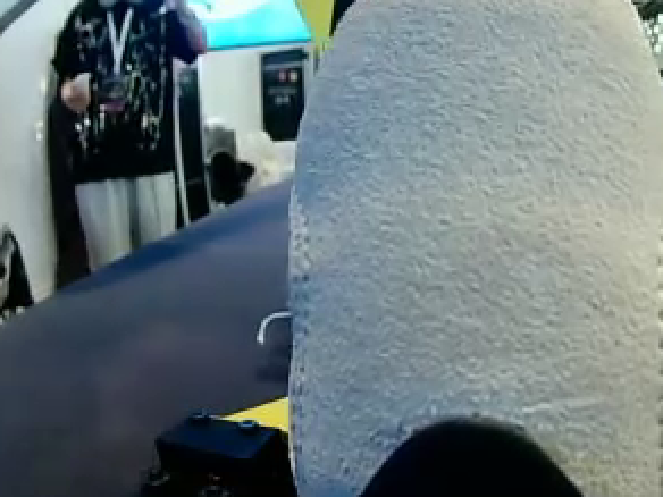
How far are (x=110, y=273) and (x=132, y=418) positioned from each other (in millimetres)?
246

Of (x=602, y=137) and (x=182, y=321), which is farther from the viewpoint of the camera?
(x=182, y=321)

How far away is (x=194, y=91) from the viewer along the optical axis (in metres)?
2.81

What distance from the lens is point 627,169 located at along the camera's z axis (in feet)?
0.16

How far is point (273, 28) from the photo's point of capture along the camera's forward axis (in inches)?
69.45

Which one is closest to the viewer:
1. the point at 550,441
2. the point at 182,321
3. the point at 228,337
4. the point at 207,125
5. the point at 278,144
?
the point at 550,441

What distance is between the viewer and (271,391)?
19.8 centimetres

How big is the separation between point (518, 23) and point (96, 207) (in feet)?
5.24

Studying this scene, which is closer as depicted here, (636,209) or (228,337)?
(636,209)

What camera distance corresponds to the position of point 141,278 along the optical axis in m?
0.38

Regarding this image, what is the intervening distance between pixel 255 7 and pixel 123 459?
6.216ft

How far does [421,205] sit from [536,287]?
17mm

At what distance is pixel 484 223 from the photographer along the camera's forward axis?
0.05 meters

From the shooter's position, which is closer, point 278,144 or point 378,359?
point 378,359

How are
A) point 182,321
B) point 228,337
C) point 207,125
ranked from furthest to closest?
point 207,125 > point 182,321 > point 228,337

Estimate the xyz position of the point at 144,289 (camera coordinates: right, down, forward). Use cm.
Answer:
(-14.7, 3.2, 35.0)

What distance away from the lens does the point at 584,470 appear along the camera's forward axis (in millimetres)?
47

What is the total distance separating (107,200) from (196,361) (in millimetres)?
1389

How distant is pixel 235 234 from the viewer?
48.4cm

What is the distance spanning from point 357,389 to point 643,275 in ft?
0.13

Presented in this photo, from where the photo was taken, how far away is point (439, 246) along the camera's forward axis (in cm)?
5.5

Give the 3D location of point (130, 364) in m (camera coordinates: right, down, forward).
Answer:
(-0.111, 0.060, 0.234)

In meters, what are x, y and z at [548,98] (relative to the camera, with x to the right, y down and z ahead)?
(0.025, -0.018, 0.051)
